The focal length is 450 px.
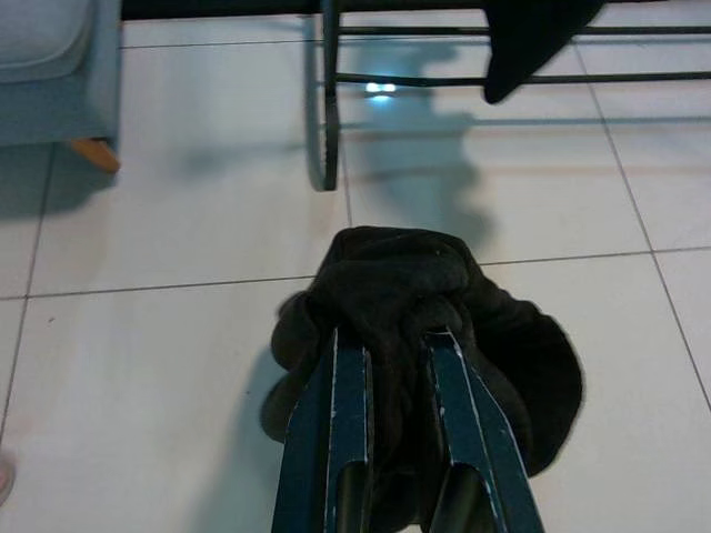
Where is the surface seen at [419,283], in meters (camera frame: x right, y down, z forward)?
(0.013, 0.005, 0.099)

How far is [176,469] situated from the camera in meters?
0.696

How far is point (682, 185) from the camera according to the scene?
0.943 meters

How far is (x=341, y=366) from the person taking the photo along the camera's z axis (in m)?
0.080

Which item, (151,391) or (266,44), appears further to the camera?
(266,44)

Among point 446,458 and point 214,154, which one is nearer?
point 446,458

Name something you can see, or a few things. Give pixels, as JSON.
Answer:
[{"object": "bundled black garment", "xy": [422, 311]}]

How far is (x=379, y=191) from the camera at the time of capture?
89.5 cm

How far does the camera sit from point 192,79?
97.1 centimetres

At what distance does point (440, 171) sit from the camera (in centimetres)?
91.9

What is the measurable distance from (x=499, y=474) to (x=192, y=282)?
0.811 m

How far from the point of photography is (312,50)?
1021mm

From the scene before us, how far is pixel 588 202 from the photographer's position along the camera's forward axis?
0.915 m

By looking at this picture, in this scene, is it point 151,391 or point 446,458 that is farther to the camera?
point 151,391

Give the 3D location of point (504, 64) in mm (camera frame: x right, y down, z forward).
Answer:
(227, -307, 698)

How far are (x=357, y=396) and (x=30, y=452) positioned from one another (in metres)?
0.845

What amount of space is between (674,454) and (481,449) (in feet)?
2.965

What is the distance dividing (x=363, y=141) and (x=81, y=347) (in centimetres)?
64.7
